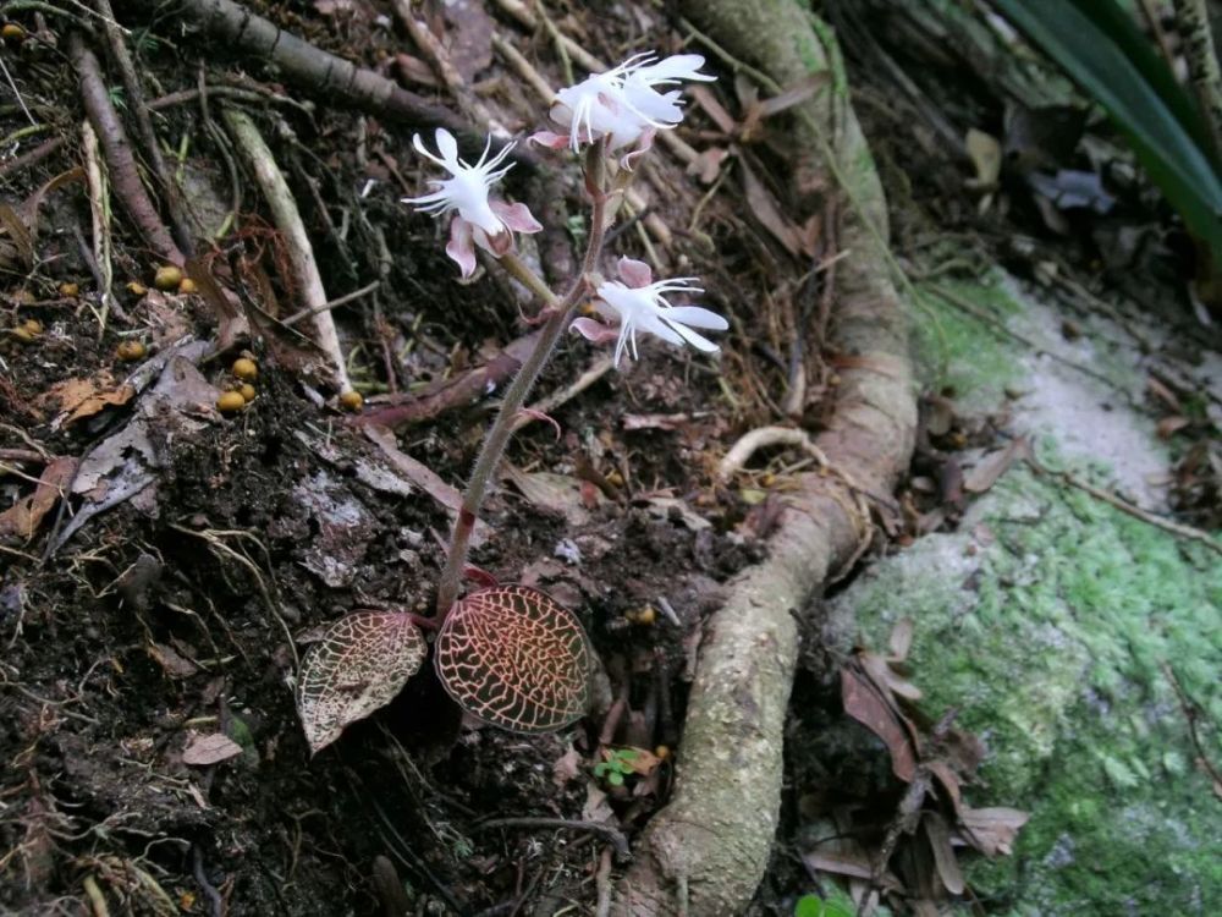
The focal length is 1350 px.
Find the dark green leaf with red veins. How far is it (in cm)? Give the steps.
Pixel: (515, 659)
Edges: (447, 616), (588, 704)
Span in the image = √((588 - 447)² + (704 - 616)²) = 166 px
True span ≈ 3.8 cm
Depth = focal length × true span / span in the image = 1350 × 3.8 / 166 = 30.9 cm
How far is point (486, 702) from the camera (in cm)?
29.9
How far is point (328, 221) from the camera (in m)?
0.372
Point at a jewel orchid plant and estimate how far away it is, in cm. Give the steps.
Pixel: (517, 621)
Edges: (444, 685), (629, 59)
Span in the image = √((629 - 444)² + (685 - 59)²) = 653 px
True span ≈ 14.2 cm
Depth = focal length × true span / span in the image = 1350 × 14.2 / 653 = 29.4 cm
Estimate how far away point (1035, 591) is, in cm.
42.9
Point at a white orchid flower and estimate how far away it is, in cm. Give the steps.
Pixel: (623, 104)
Edges: (533, 141), (702, 65)
Span in the image = √((702 - 533)² + (141 - 65)²) = 185 px
True span ≈ 3.7 cm
Depth = focal length × true span / span in the image = 1350 × 3.7 / 185 = 27.0 cm
